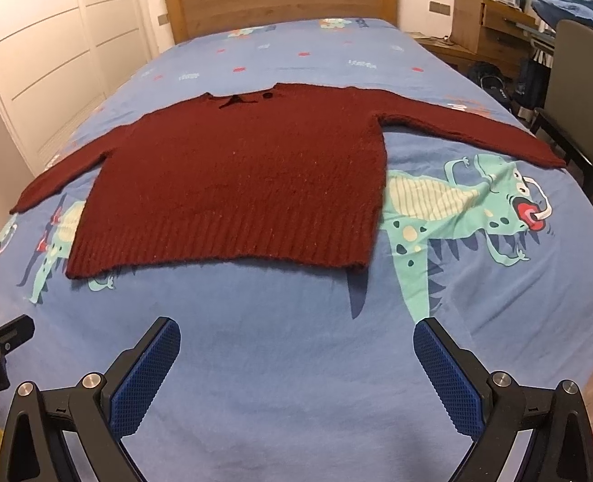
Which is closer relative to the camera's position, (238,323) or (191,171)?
(238,323)

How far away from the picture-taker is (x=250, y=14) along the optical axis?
1462mm

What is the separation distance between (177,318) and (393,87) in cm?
66.5

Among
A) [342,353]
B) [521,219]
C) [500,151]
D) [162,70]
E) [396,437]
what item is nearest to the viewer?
[396,437]

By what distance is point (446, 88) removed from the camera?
0.599 metres

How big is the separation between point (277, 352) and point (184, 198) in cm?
23.6

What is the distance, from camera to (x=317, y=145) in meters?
0.390

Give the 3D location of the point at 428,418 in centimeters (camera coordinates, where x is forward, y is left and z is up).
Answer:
(18.4, -11.0, -15.0)

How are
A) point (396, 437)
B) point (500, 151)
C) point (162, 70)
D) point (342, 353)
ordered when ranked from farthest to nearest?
1. point (162, 70)
2. point (500, 151)
3. point (342, 353)
4. point (396, 437)

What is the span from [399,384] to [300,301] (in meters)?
0.122

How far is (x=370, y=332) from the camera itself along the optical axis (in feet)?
0.791

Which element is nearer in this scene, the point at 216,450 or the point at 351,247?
the point at 216,450

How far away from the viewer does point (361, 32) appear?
1150mm

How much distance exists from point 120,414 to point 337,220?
0.903ft

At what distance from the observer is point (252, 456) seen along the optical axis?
179 millimetres

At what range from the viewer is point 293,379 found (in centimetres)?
22.2

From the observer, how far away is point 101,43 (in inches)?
42.72

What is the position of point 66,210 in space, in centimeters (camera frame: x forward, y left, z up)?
(39.8, 43.6, 5.5)

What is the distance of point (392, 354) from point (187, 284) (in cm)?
21.8

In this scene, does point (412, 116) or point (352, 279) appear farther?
point (412, 116)

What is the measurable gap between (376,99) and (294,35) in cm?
97.3

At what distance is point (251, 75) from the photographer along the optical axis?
0.712 metres

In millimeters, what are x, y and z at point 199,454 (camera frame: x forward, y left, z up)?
(179, 84, -183)
